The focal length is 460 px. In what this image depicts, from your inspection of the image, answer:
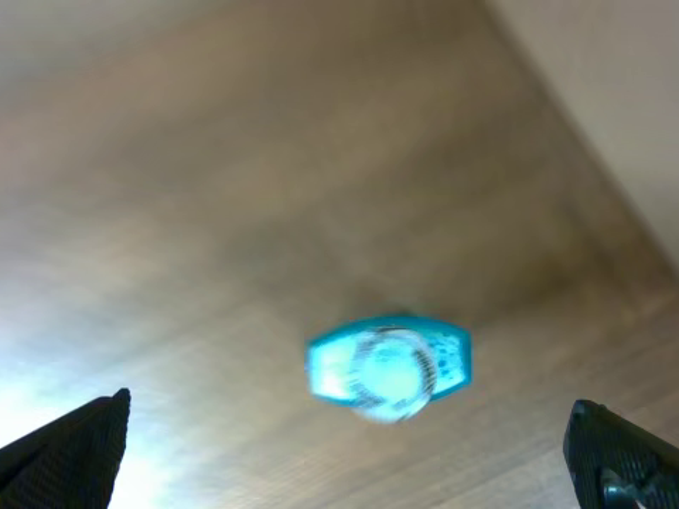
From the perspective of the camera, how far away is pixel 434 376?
268 millimetres

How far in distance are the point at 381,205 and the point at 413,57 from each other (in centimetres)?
12.2

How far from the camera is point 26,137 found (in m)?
0.36

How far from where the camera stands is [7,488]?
6.4 centimetres

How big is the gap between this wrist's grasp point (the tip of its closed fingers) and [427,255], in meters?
0.24

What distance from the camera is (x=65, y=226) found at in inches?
13.67

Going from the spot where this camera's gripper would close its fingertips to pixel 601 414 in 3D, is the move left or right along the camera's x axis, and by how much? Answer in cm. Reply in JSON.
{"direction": "right", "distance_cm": 4.7}

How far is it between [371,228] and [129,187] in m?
0.19

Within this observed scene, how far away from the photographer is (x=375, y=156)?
341 millimetres

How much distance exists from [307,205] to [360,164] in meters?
0.05

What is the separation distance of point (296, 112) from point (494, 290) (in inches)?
7.77

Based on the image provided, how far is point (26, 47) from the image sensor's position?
368 millimetres

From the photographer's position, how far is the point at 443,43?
35.3cm

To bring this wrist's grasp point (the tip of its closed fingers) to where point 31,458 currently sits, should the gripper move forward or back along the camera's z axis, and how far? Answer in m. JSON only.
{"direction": "back", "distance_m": 0.026}

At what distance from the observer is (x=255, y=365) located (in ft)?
1.05

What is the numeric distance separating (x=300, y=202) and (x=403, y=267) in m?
0.09

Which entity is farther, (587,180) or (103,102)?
(103,102)

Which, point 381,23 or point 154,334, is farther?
point 381,23

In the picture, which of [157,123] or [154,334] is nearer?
[154,334]

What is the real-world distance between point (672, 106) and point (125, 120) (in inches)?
14.78

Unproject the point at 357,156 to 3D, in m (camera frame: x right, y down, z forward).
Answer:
(0.013, -0.073, 0.342)

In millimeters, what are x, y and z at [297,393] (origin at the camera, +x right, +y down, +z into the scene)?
(-29, 96, 316)

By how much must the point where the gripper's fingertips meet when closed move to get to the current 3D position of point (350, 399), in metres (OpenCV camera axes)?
(0.005, 0.052, 0.180)

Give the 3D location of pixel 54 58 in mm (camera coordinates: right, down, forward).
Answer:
(-233, -160, 374)

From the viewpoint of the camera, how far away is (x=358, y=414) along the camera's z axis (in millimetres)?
310
